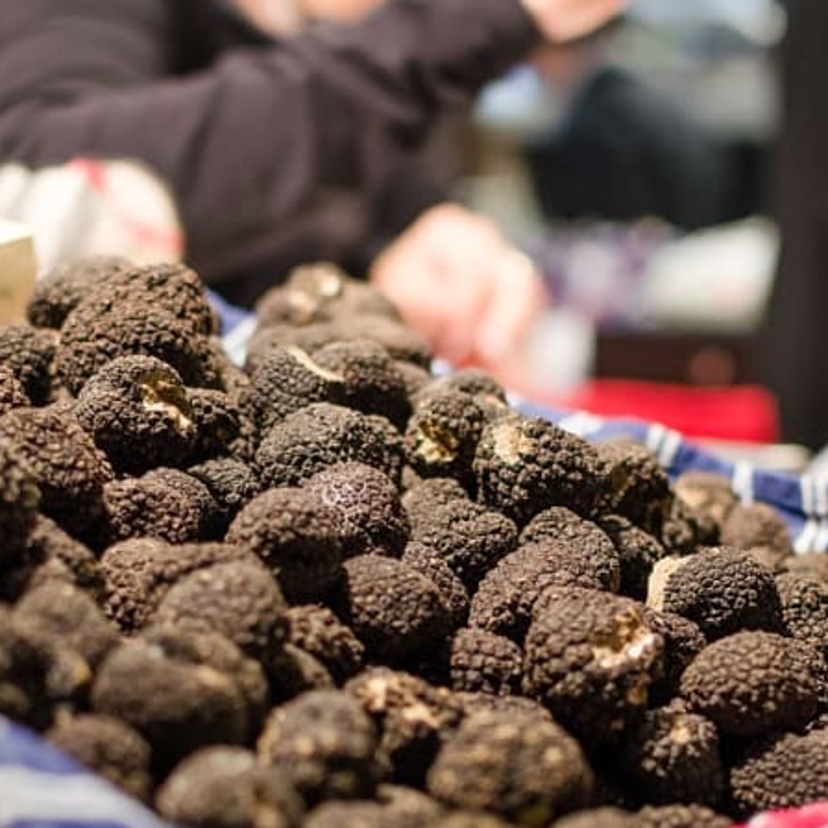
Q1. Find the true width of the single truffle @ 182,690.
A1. 4.8 cm

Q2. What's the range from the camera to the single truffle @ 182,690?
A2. 66.7 cm

